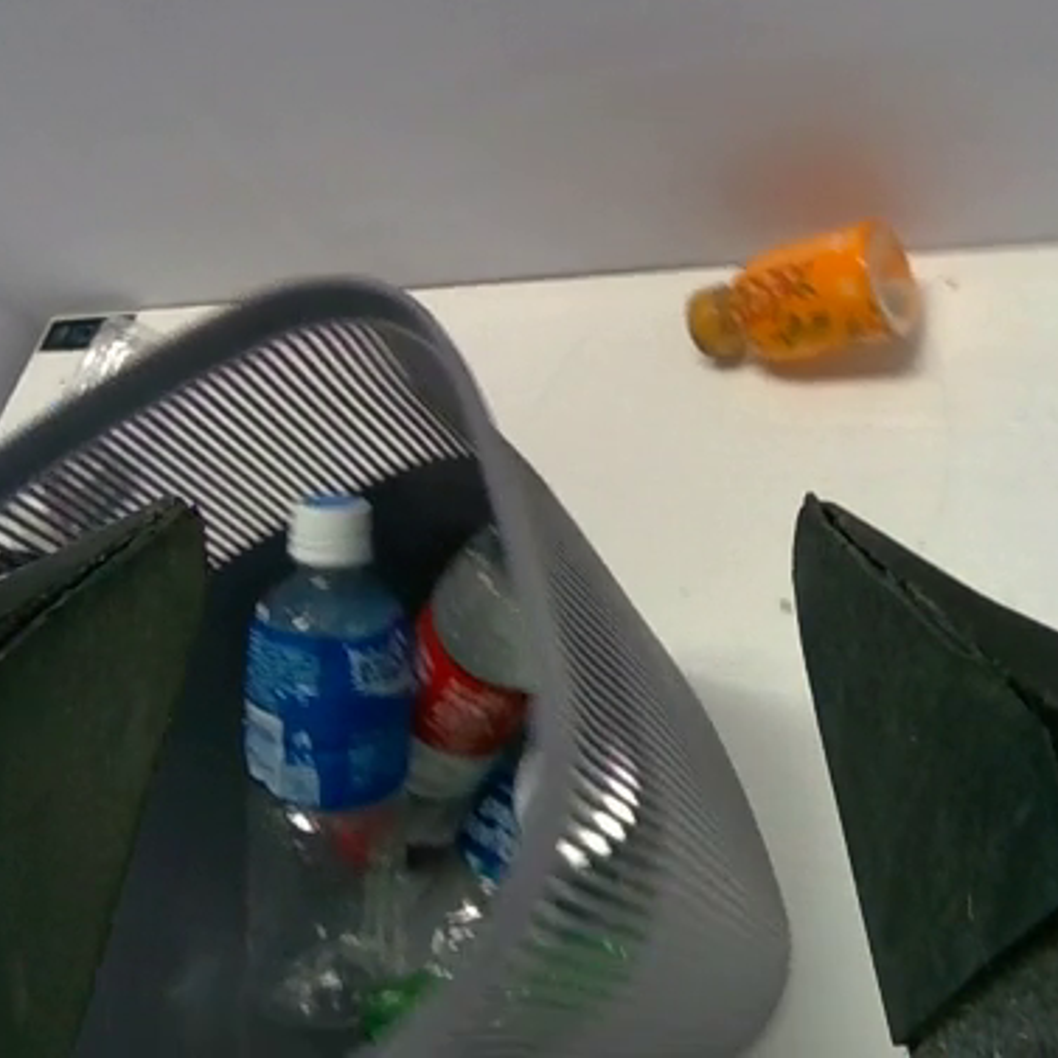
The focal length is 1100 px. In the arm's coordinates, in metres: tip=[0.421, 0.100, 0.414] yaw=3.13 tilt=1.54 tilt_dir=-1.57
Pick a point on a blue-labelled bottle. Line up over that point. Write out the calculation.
Blue-labelled bottle: pixel (329, 644)
Going straight down, the gripper lands at: (958, 992)
Error right in the image ≈ -0.176 m
Error up in the image ≈ 0.100 m
Image right, in the arm's axes = (cos(yaw), sin(yaw)) = (cos(3.13), sin(3.13)) = (-1.000, 0.012)
Image up, in the arm's axes = (-sin(yaw), cos(yaw)) = (-0.012, -1.000)
Move = error right × image right + error up × image up = -0.176 × (-1.000, 0.012) + 0.100 × (-0.012, -1.000) = (0.175, -0.102) m
Target = tip + move = (0.421, 0.100) + (0.175, -0.102) = (0.596, -0.002) m
Distance to move = √(0.175² + (-0.102)²) = 0.203 m
Lined up before moving (within 0.02 m)? 0.203 ≥ 0.02, so no
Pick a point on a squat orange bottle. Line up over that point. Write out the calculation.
Squat orange bottle: pixel (829, 293)
Going straight down, the gripper lands at: (958, 992)
Error right in the image ≈ 0.013 m, ignoring height (the point only appears left of the landing spot because of the viewpoint)
Error up in the image ≈ 0.307 m
Image right, in the arm's axes = (cos(yaw), sin(yaw)) = (cos(3.13), sin(3.13)) = (-1.000, 0.012)
Image up, in the arm's axes = (-sin(yaw), cos(yaw)) = (-0.012, -1.000)
Move = error right × image right + error up × image up = 0.013 × (-1.000, 0.012) + 0.307 × (-0.012, -1.000) = (-0.017, -0.307) m
Target = tip + move = (0.421, 0.100) + (-0.017, -0.307) = (0.404, -0.207) m
Distance to move = √((-0.017)² + (-0.307)²) = 0.307 m
Lined up before moving (within 0.02 m)? 0.307 ≥ 0.02, so no
